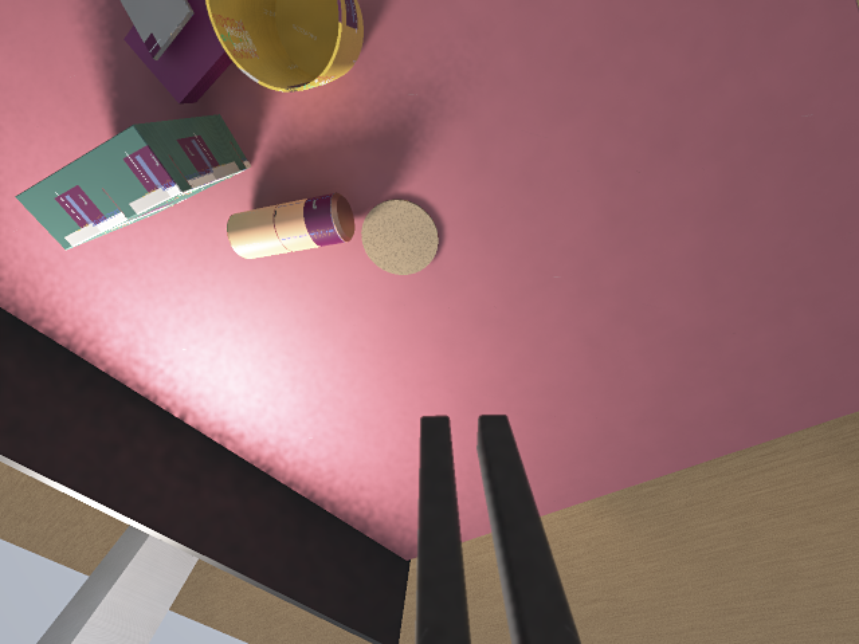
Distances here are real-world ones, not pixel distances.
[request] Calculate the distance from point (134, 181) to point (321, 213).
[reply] Around 15.5 cm.
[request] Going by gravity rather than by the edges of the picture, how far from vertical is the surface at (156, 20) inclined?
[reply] Around 68°.
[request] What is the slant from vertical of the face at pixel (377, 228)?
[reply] Around 90°.
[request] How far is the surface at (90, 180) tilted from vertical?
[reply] Around 90°.
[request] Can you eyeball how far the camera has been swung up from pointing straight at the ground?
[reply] Around 34°.
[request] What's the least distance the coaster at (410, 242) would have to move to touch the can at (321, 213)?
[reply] Around 0.9 cm.
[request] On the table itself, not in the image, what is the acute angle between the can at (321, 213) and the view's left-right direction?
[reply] Around 12°.
